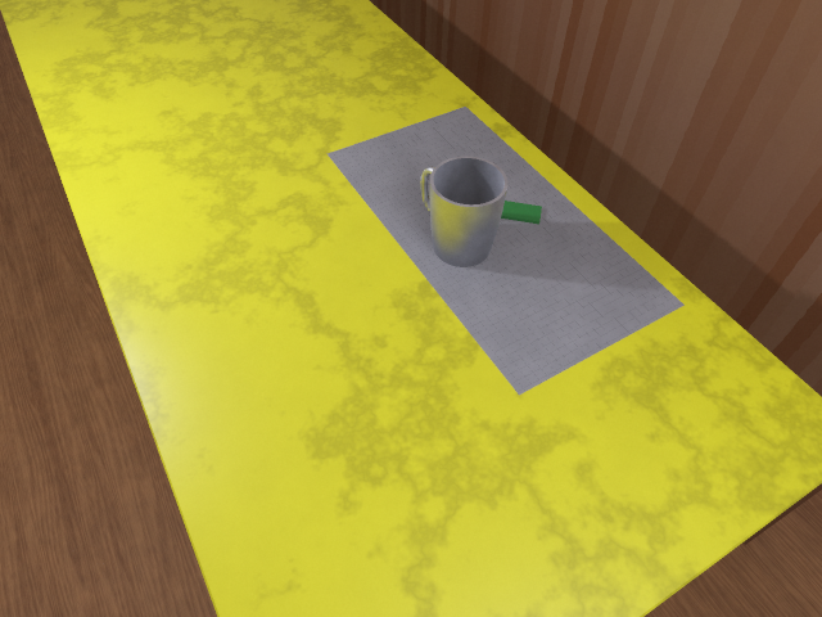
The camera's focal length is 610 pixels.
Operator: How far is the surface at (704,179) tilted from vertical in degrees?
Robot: 0°
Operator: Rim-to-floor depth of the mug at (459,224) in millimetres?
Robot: 109 mm
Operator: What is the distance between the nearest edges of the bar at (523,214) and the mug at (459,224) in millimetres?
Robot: 31 mm
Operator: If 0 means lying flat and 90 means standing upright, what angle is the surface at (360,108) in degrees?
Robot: 0°
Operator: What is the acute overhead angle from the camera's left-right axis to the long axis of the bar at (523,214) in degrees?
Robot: 13°
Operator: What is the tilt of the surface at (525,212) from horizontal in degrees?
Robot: 1°
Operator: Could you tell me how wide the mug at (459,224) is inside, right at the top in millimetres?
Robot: 87 mm
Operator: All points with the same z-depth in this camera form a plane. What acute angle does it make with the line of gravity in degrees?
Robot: 52°
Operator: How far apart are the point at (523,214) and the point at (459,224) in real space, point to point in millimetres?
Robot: 166 mm
